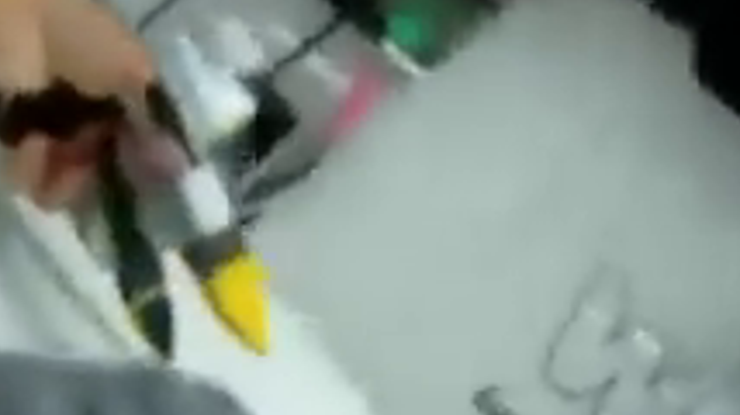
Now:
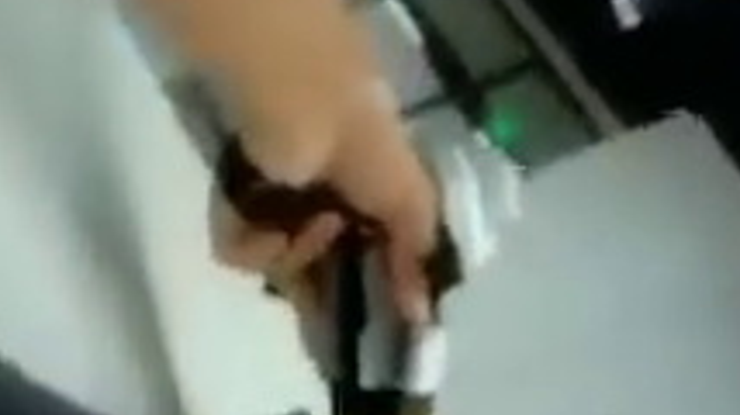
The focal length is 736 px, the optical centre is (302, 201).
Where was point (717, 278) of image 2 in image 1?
[657, 104]
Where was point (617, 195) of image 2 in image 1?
[533, 56]
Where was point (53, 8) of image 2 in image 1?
out of view
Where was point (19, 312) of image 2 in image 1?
out of view
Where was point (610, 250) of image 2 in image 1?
[540, 110]
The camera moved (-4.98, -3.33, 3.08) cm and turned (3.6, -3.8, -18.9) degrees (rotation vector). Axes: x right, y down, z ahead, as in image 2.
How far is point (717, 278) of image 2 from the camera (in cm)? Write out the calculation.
Match in image 1: (657, 104)
Lens distortion: too large to triangulate
Depth by eye ~ 267.9 cm
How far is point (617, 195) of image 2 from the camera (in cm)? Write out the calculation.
Match in image 1: (533, 56)
Lens distortion: too large to triangulate
Depth by eye ~ 291.3 cm
